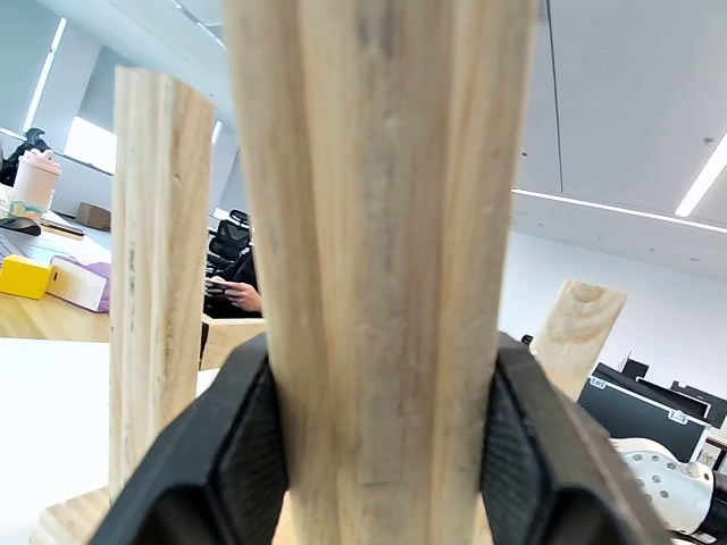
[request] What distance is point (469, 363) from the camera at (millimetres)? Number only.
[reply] 65
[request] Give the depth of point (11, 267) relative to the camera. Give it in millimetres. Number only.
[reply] 462
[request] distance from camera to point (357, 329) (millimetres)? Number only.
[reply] 62
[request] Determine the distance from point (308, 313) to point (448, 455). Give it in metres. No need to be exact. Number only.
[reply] 0.04
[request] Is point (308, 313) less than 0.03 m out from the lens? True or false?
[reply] False.
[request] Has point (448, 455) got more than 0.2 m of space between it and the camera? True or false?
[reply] False.
